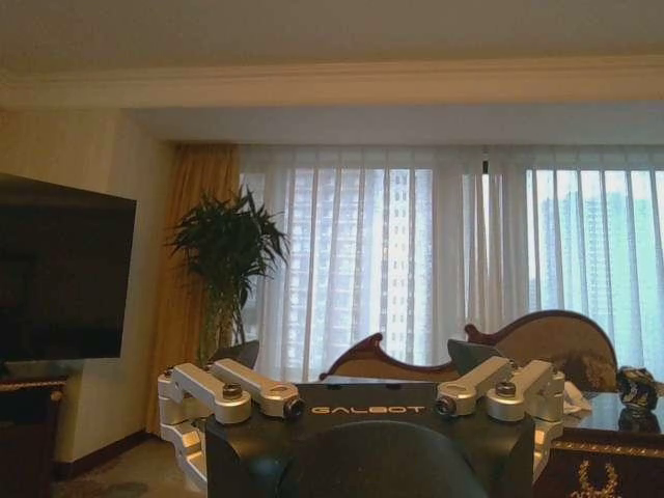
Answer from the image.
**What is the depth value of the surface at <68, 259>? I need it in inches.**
85.2 in

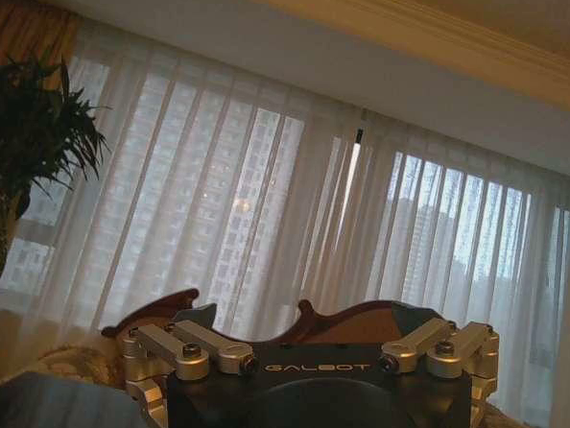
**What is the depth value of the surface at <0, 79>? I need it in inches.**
60.4 in

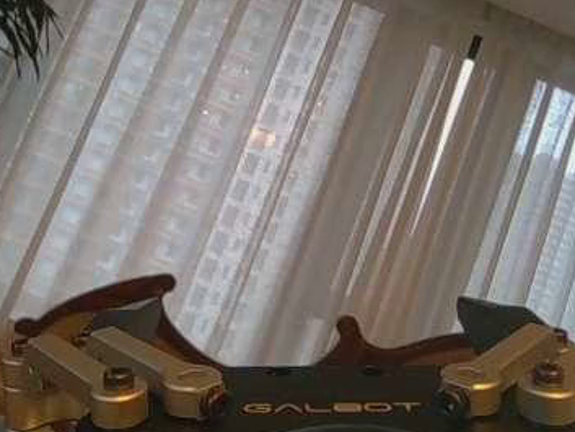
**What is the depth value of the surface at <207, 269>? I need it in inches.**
97.5 in

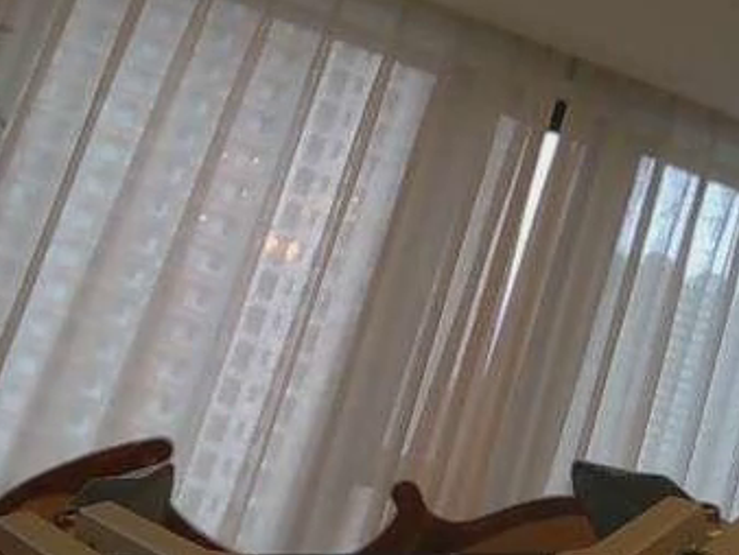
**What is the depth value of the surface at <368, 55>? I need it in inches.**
104.1 in

